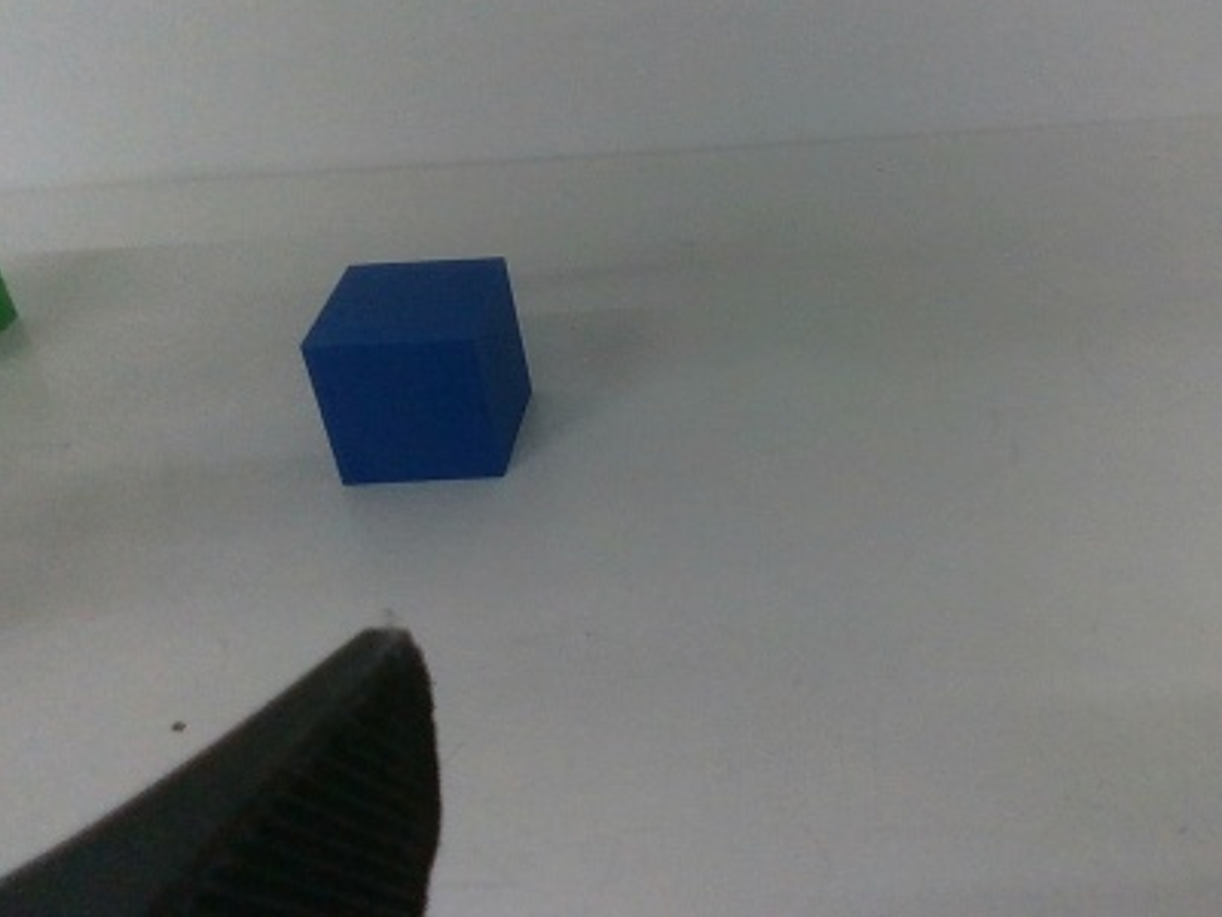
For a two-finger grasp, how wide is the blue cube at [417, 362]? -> 6.7 cm
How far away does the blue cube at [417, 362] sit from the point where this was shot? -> 40.2 cm
